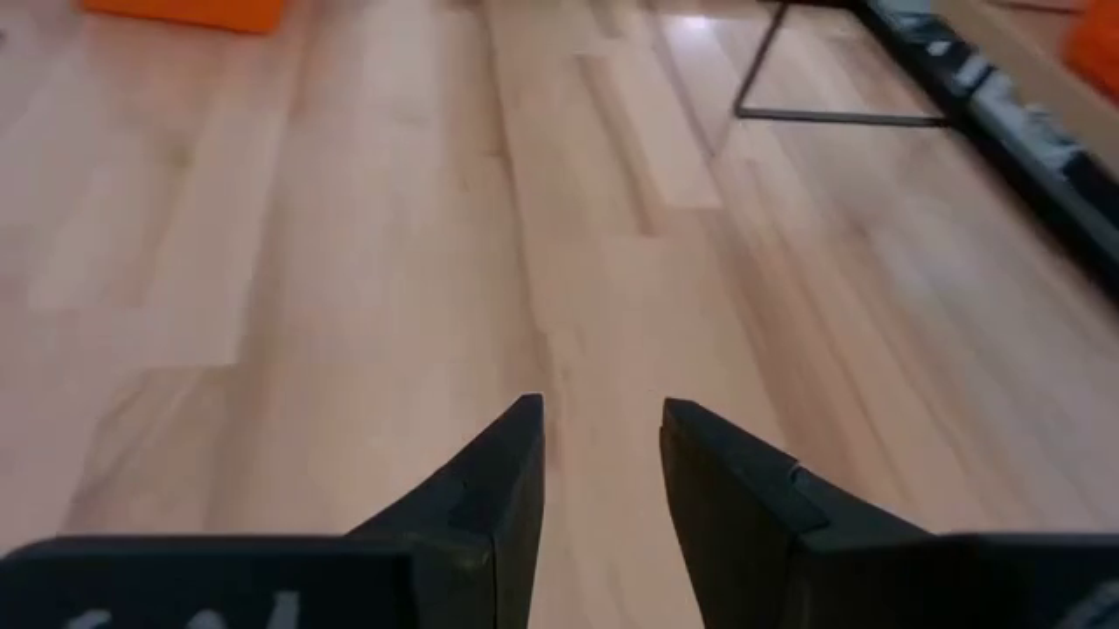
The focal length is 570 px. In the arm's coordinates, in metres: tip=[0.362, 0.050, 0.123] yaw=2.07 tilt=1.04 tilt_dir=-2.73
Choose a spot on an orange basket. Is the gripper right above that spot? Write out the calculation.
Orange basket: pixel (1081, 55)
Going straight down, the gripper lands at: (535, 591)
Gap right in the picture ~ 0.185 m
Gap up in the picture ~ 0.155 m
Picture right, in the arm's axes = (cos(yaw), sin(yaw)) = (cos(2.07), sin(2.07)) = (-0.479, 0.878)
Picture up, in the arm's axes = (-sin(yaw), cos(yaw)) = (-0.878, -0.479)
Move = gap right * picture right + gap up * picture up = 0.185 * (-0.479, 0.878) + 0.155 * (-0.878, -0.479) = (-0.225, 0.088) m
Target = tip + move = (0.362, 0.050) + (-0.225, 0.088) = (0.137, 0.138) m
Distance to move = sqrt((-0.225)**2 + 0.088**2) = 0.242 m
Lined up (within 0.02 m)? 0.242 >= 0.02, so no
